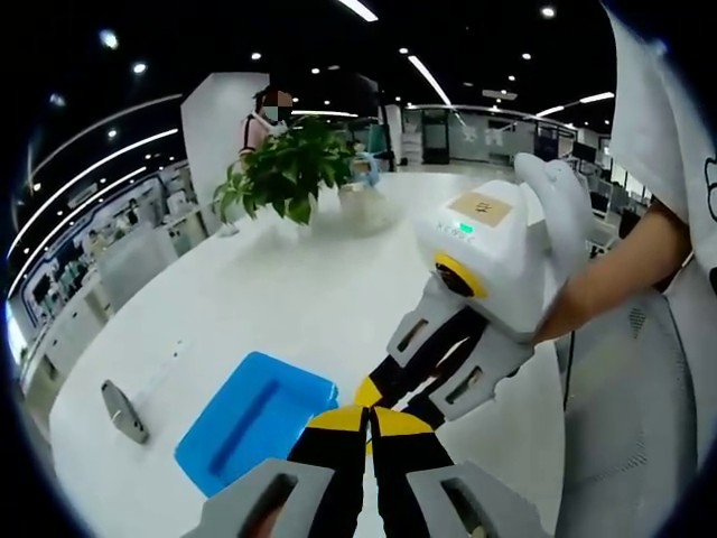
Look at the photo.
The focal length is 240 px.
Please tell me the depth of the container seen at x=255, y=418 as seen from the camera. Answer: Its depth is about 8.9 in.
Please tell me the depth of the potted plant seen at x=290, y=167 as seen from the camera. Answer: Its depth is about 17.7 in.
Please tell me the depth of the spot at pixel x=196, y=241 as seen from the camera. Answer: Its depth is about 108.8 in.
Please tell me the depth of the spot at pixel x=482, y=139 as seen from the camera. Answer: Its depth is about 165.5 in.
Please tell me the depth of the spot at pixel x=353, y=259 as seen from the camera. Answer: Its depth is about 20.4 in.
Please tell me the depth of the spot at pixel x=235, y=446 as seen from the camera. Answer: Its depth is about 7.6 in.
